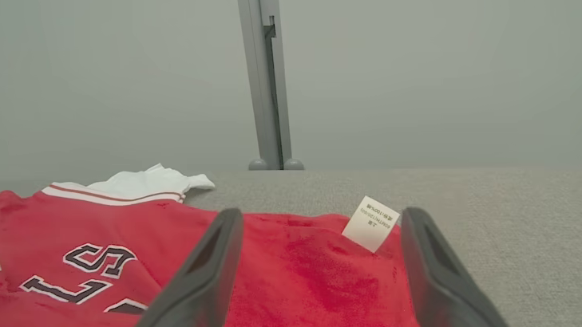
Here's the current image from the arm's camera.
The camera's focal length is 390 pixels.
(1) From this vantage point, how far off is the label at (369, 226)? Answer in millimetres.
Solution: 247 millimetres
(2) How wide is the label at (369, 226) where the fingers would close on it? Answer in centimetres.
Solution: 2.4 centimetres
